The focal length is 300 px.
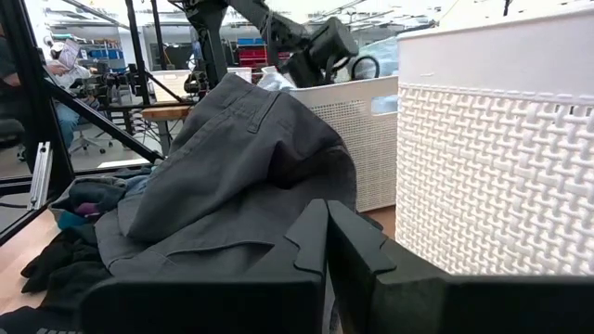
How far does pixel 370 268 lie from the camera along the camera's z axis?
0.200ft

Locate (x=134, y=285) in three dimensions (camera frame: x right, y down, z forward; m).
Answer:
(-0.019, 0.013, 0.034)

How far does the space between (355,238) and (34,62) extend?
2.905 feet

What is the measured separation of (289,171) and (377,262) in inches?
12.48

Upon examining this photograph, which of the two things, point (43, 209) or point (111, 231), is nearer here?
point (111, 231)

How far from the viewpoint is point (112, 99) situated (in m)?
2.585

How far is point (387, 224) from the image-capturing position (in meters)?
0.479

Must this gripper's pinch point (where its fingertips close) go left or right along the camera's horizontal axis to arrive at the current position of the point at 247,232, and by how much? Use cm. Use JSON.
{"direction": "left", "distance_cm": 6.7}

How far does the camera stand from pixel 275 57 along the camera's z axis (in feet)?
1.841

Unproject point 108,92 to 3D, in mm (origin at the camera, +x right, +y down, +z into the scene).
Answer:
(-1567, -636, 2478)

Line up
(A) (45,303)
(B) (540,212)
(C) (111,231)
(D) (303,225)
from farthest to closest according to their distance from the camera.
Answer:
1. (C) (111,231)
2. (A) (45,303)
3. (B) (540,212)
4. (D) (303,225)

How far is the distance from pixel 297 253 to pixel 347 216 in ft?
0.091

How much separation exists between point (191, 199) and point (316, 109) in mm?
197

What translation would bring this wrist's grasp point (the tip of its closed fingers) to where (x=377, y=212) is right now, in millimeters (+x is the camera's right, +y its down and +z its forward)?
(127, 57, 407)

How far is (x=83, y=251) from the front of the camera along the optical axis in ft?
1.268

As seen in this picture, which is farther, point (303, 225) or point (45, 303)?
point (45, 303)

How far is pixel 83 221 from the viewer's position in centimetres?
52.8

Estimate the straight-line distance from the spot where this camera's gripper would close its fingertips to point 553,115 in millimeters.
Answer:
157

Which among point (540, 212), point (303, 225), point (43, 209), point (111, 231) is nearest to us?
point (303, 225)

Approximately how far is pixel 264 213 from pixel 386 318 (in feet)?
1.039

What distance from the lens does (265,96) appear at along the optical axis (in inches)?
14.64

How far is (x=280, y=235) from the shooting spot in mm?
344

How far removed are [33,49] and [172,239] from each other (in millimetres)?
646

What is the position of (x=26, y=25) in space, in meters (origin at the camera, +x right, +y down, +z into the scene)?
(-0.589, -0.312, 0.651)

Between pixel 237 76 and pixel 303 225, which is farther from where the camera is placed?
pixel 237 76

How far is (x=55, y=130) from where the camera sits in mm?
717

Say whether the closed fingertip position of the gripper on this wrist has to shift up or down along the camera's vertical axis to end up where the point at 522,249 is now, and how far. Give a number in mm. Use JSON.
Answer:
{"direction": "down", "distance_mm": 34}
